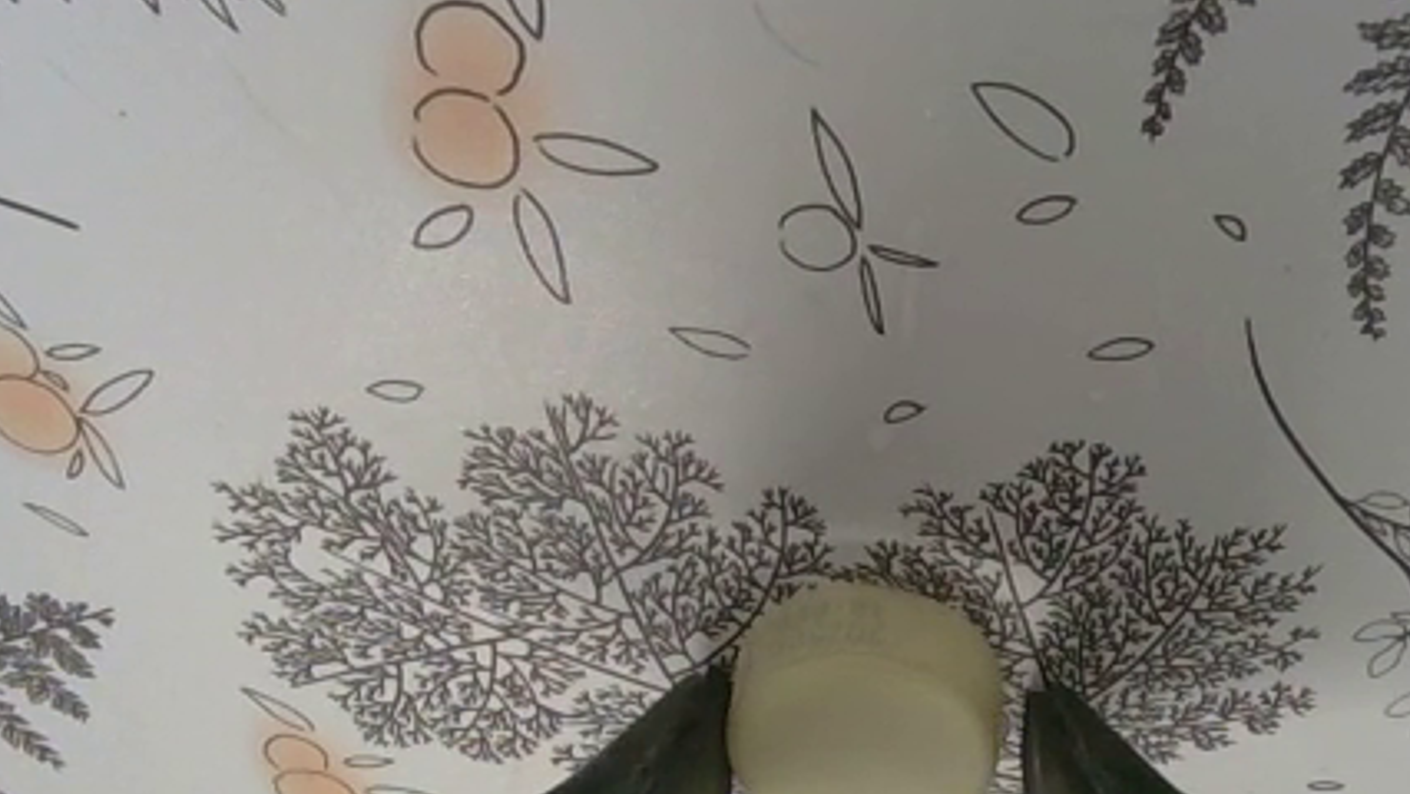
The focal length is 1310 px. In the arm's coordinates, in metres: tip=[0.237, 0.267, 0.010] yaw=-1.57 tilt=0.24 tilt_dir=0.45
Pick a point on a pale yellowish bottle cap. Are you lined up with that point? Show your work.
Pale yellowish bottle cap: pixel (868, 712)
Spot straight below the gripper: (875, 707)
Error right in the image ≈ 0.001 m
Error up in the image ≈ 0.009 m
Image right, in the arm's axes = (cos(yaw), sin(yaw)) = (cos(-1.57), sin(-1.57)) = (0.001, -1.000)
Image up, in the arm's axes = (-sin(yaw), cos(yaw)) = (1.000, 0.001)
Move = error right * image right + error up * image up = 0.001 * (0.001, -1.000) + 0.009 * (1.000, 0.001) = (0.009, -0.001) m
Target = tip + move = (0.237, 0.267) + (0.009, -0.001) = (0.246, 0.266) m
Distance to move = sqrt(0.009^2 + (-0.001)^2) = 0.009 m
Lined up (within 0.02 m)? 0.009 < 0.02, so yes
